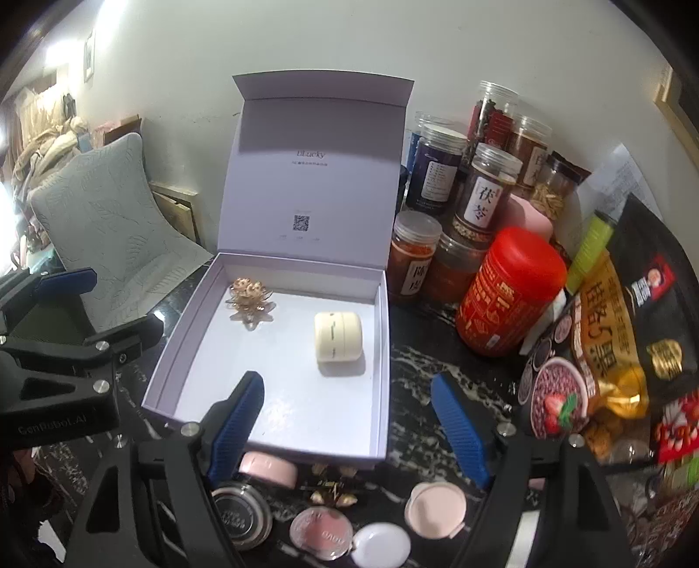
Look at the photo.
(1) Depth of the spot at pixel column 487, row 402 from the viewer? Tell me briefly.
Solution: The spot at pixel column 487, row 402 appears at a camera distance of 28.2 cm.
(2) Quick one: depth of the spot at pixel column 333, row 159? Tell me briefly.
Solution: Along the camera's viewing axis, the spot at pixel column 333, row 159 is 29.6 cm out.
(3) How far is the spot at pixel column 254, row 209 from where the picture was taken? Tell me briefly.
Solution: The distance from the camera to the spot at pixel column 254, row 209 is 31.1 cm.
